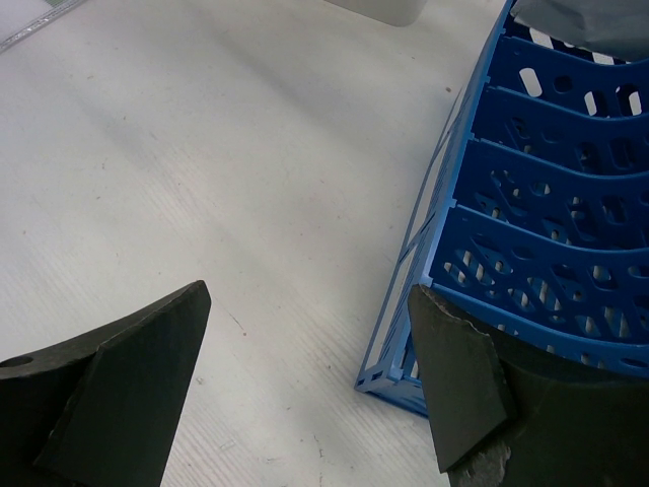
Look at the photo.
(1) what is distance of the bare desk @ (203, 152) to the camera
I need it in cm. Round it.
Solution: 38
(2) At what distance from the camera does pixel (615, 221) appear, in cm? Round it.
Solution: 28
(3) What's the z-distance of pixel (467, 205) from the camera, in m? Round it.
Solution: 0.30
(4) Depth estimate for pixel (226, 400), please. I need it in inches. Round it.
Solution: 12
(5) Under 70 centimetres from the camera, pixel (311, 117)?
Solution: Yes
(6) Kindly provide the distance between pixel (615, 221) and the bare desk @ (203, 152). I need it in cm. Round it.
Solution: 35
